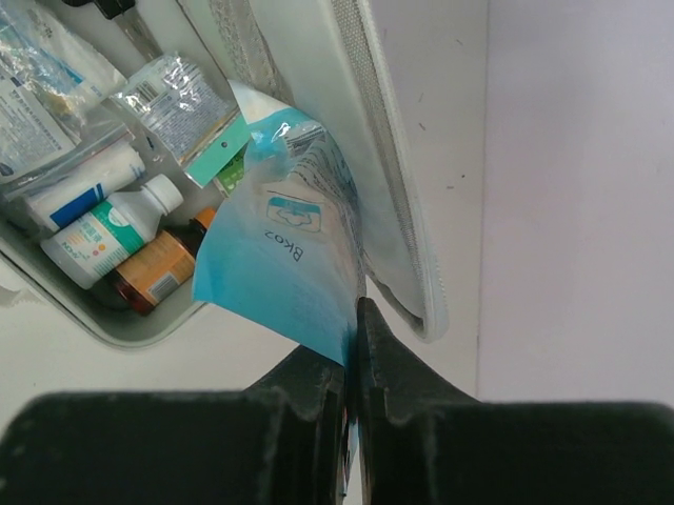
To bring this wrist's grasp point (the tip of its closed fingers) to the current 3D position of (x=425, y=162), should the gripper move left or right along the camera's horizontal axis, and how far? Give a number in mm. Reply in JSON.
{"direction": "right", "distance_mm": 108}

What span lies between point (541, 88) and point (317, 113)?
0.473m

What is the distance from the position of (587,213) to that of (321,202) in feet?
1.643

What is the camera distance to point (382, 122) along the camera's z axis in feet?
0.487

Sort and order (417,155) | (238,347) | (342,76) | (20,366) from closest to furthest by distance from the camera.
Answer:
(342,76) → (20,366) → (238,347) → (417,155)

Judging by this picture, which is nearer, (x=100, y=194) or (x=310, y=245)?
(x=310, y=245)

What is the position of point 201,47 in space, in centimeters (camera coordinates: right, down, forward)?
(-11.0, -16.7, 37.3)

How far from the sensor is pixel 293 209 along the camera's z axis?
0.124 meters

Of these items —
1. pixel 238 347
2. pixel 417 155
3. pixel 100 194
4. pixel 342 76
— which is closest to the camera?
pixel 342 76

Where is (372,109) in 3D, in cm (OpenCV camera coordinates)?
(1.2, -4.6, 14.7)

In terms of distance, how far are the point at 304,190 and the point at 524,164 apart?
0.526 m

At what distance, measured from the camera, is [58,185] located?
0.320 metres

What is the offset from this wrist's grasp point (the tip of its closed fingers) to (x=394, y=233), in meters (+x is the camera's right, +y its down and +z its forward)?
(0.017, -0.025, 0.028)

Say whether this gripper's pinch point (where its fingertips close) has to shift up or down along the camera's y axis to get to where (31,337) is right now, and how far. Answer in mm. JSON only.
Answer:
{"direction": "down", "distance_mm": 50}

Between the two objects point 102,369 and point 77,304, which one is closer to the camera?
point 77,304

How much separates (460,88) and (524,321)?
33.7 centimetres

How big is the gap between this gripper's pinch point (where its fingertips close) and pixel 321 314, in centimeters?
4.7

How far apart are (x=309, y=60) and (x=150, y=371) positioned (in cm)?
35.9

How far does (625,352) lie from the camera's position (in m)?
0.529

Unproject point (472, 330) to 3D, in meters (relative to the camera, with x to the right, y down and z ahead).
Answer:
(0.214, 0.124, 0.704)

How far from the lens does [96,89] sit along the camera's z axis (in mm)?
319

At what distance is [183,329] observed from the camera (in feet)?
1.427

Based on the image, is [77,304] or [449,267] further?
[449,267]

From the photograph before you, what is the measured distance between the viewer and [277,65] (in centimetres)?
18.3

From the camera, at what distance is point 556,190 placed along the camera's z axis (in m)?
0.556

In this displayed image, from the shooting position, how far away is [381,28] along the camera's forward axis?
48.9 centimetres

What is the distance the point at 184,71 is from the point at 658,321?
0.542 metres
